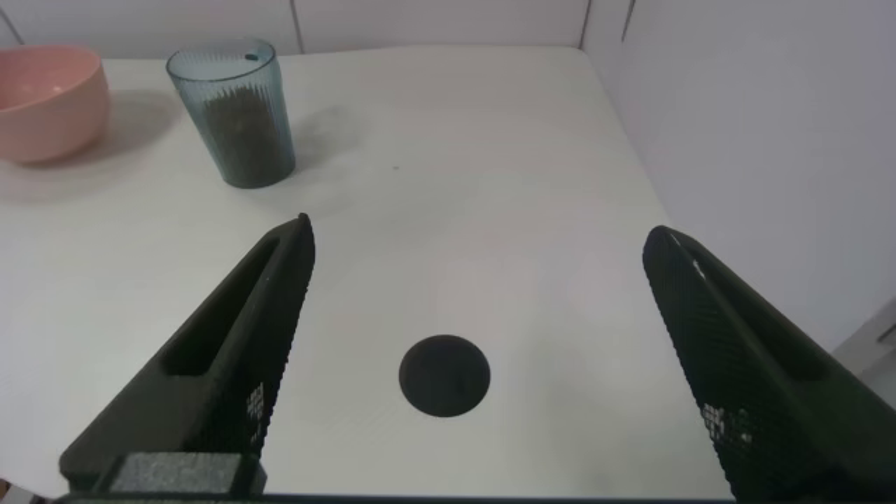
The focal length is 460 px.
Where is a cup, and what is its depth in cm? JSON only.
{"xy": [234, 111], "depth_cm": 36.1}
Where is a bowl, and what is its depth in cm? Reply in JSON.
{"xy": [46, 101], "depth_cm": 39.1}
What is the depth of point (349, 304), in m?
0.329
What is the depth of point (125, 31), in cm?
63.0
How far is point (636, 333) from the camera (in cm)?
31.5
